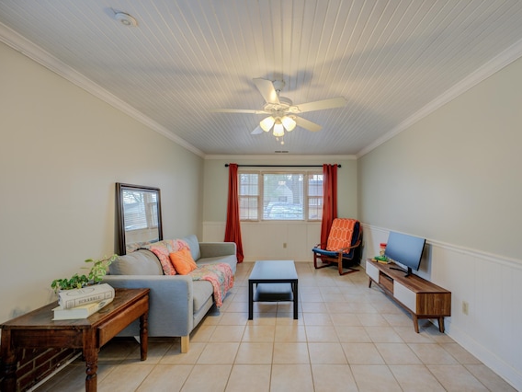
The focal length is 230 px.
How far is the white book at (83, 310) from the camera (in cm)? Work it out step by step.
Edge pixels: (53, 309), (112, 300)
Actual size ≈ 38.7 cm
Apparent size = √((112 - 53)² + (309 - 300)²) = 60 px
Depth = focal length · actual size / apparent size = 230 · 38.7 / 60 = 148.3 cm
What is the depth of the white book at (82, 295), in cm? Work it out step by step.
Edge pixels: (58, 300), (114, 290)
Actual size ≈ 38.9 cm
Apparent size = √((114 - 58)² + (300 - 290)²) = 57 px
Depth = focal length · actual size / apparent size = 230 · 38.9 / 57 = 157.0 cm
